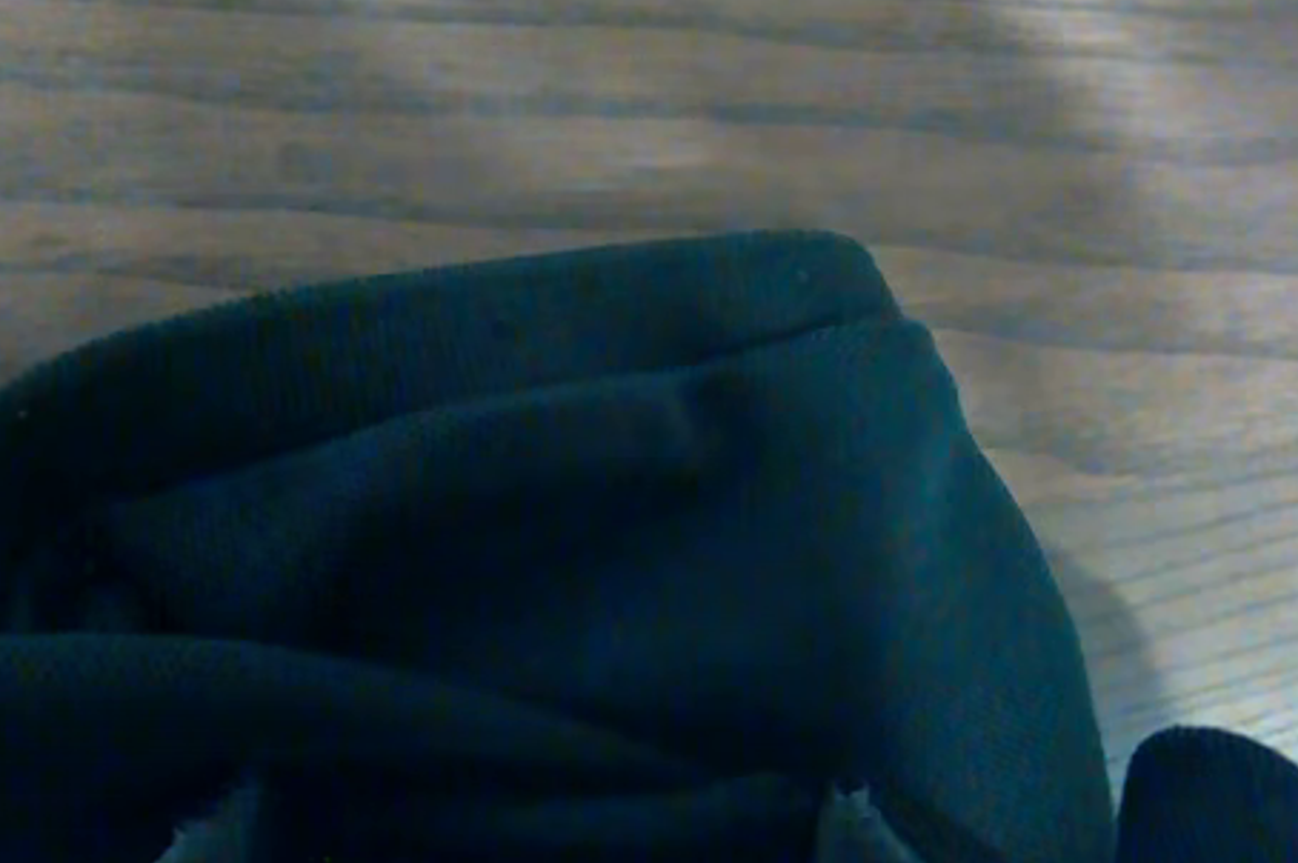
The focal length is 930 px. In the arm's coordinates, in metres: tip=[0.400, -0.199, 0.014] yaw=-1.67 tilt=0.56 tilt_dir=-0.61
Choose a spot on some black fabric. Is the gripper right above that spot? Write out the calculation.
Black fabric: pixel (524, 550)
Where the gripper would land: (499, 785)
Gap right in the image ~ 0.005 m
Gap up in the image ~ 0.026 m
Image right, in the arm's axes = (cos(yaw), sin(yaw)) = (cos(-1.67), sin(-1.67)) = (-0.099, -0.995)
Image up, in the arm's axes = (-sin(yaw), cos(yaw)) = (0.995, -0.099)
Move = gap right * image right + gap up * image up = 0.005 * (-0.099, -0.995) + 0.026 * (0.995, -0.099) = (0.025, -0.008) m
Goal = tip + move = (0.400, -0.199) + (0.025, -0.008) = (0.425, -0.207) m
Length of the move = sqrt(0.025**2 + (-0.008)**2) = 0.026 m
Lined up (within 0.02 m)? 0.026 >= 0.02, so no
